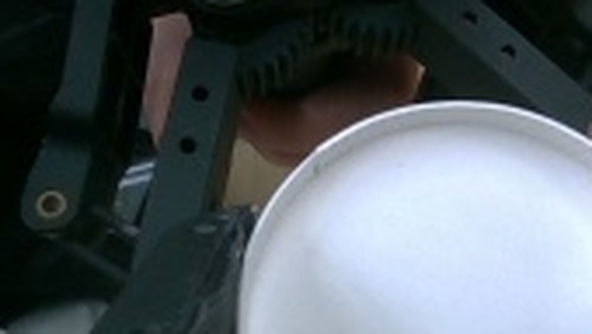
**Question:** Nearer to camera: pixel (266, 57), or pixel (565, 227)?
**Answer:** pixel (565, 227)

**Question:** Does pixel (419, 78) appear deeper in the image than pixel (555, 113)? Yes or no?
**Answer:** yes

**Question:** Let me know the depth of pixel (214, 262).
**Answer:** 84 mm

**Question:** So how far is pixel (71, 85) from pixel (555, 113)?
**Answer:** 90 mm

**Question:** Pixel (71, 85) — depth?
**Answer:** 144 mm

**Question:** the depth at pixel (517, 22)?
**Answer:** 162 mm

**Question:** In the actual world, pixel (214, 262) is how far from pixel (517, 22)?
**Answer:** 105 mm

